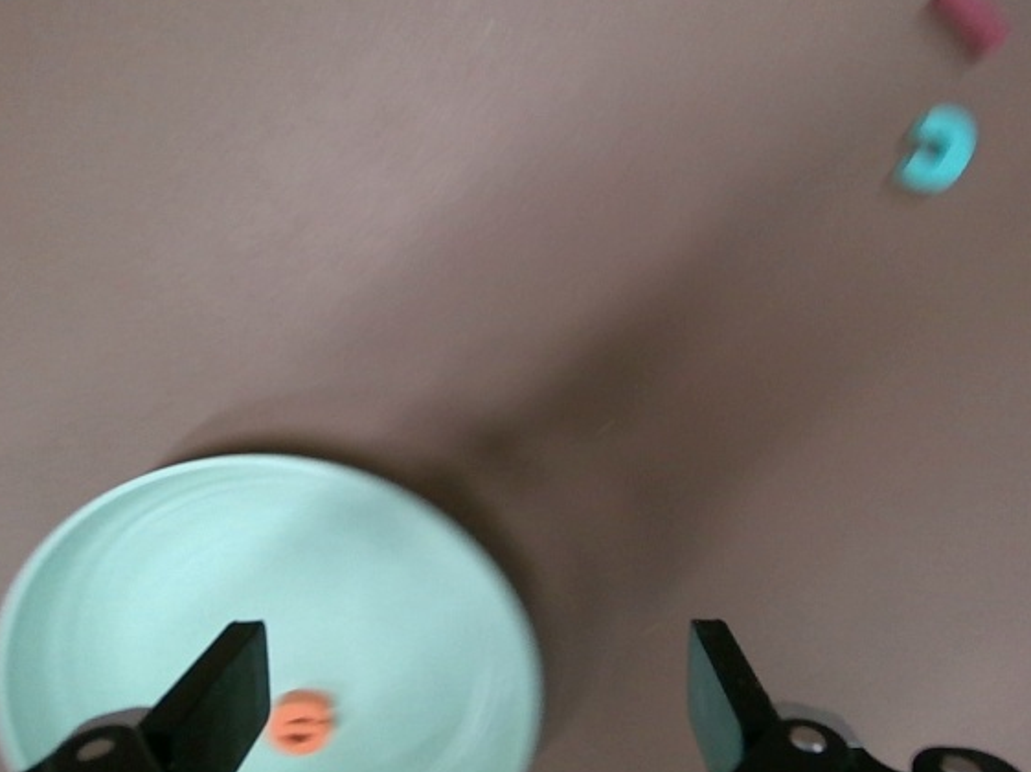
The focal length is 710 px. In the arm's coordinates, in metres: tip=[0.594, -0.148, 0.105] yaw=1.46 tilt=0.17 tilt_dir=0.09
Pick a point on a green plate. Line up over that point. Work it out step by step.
Green plate: at (392, 616)
Going straight down, the gripper lands at: (488, 459)
Error right in the picture ≈ -0.038 m
Error up in the picture ≈ -0.060 m
Picture right, in the arm's axes = (cos(yaw), sin(yaw)) = (cos(1.46), sin(1.46)) = (0.111, 0.994)
Picture up, in the arm's axes = (-sin(yaw), cos(yaw)) = (-0.994, 0.111)
Move = error right × picture right + error up × picture up = -0.038 × (0.111, 0.994) + (-0.060) × (-0.994, 0.111) = (0.055, -0.044) m
Goal = tip + move = (0.594, -0.148) + (0.055, -0.044) = (0.649, -0.192) m
Length of the move = √(0.055² + (-0.044)²) = 0.070 m
Lined up before moving (within 0.02 m)? 0.070 ≥ 0.02, so no
